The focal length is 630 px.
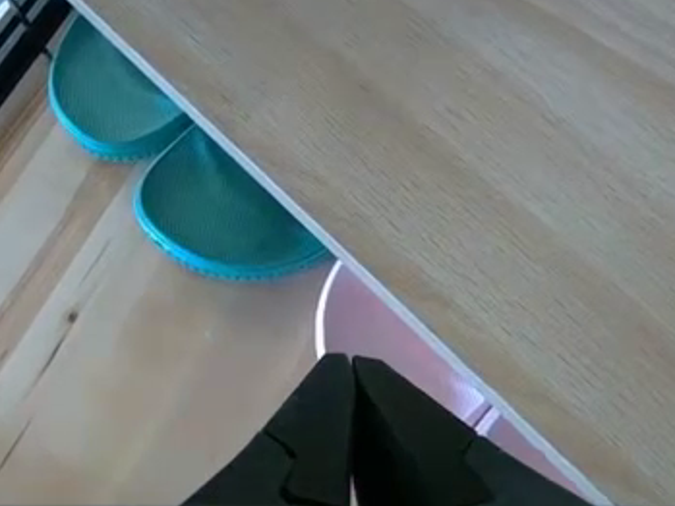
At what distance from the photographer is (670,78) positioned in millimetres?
191

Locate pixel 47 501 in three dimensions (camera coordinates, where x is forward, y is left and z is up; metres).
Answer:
(0.283, 0.137, -0.117)

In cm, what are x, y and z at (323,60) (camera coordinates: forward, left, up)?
(18.7, 0.4, 5.7)

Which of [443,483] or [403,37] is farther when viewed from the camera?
[403,37]

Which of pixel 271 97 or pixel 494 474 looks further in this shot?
pixel 271 97

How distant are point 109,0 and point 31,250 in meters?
0.175

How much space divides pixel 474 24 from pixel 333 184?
0.068m

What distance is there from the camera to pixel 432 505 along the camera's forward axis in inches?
2.41

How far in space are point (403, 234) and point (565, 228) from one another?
0.044 metres

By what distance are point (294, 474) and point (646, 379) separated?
0.131 m

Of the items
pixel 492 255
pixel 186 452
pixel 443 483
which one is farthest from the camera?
pixel 186 452

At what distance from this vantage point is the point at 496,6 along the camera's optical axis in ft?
0.640

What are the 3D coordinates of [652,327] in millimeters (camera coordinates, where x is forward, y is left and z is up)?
(167, -82, -20)

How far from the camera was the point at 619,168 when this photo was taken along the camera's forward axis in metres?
0.179

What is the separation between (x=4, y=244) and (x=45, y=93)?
0.294ft

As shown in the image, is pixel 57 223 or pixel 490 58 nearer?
pixel 490 58

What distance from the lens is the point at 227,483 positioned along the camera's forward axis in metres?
0.061

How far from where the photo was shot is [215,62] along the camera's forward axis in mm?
185

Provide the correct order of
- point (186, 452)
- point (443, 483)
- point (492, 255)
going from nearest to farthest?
point (443, 483)
point (492, 255)
point (186, 452)

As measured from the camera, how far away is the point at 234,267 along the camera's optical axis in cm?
29.2

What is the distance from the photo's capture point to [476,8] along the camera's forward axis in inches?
7.66

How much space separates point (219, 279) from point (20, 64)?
17.3 centimetres

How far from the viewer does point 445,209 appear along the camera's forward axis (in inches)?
6.91
